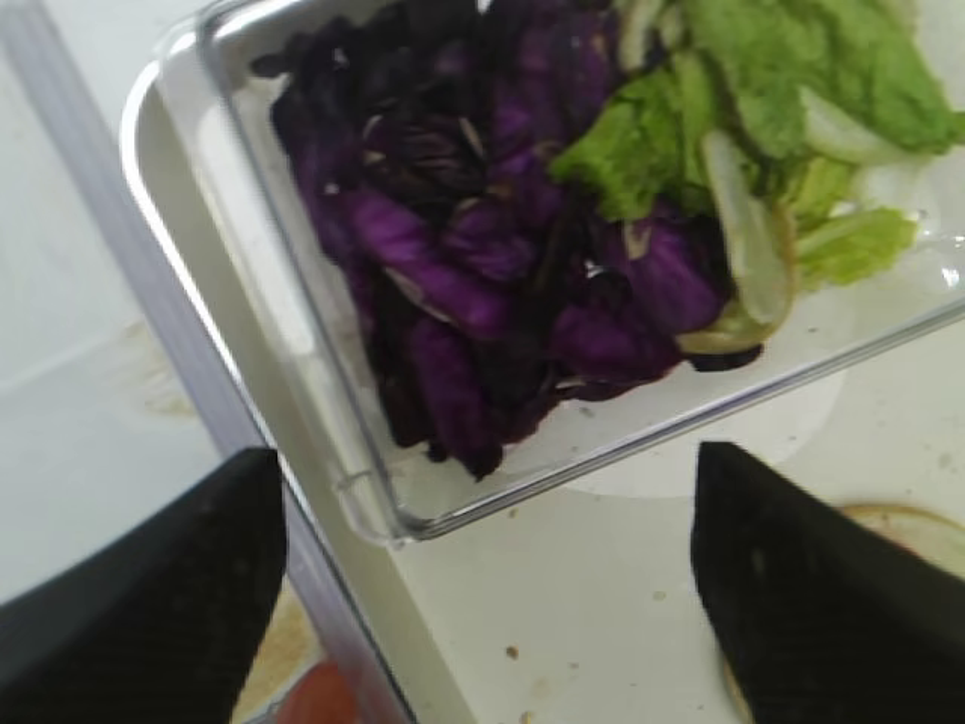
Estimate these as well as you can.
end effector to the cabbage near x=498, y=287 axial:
8 centimeters
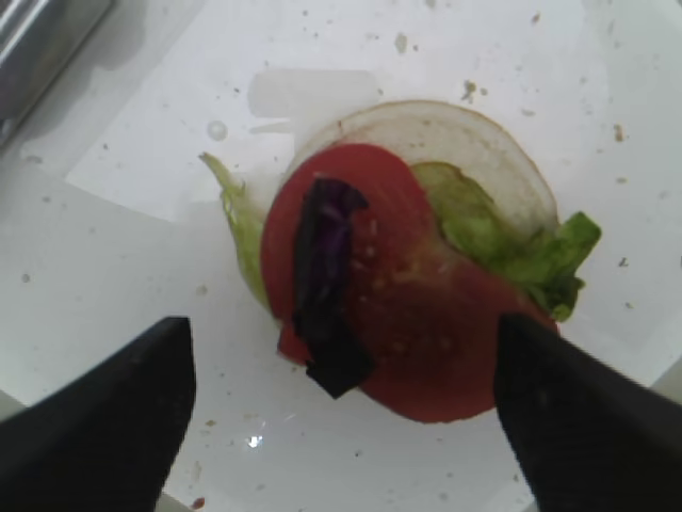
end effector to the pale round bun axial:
4 centimeters
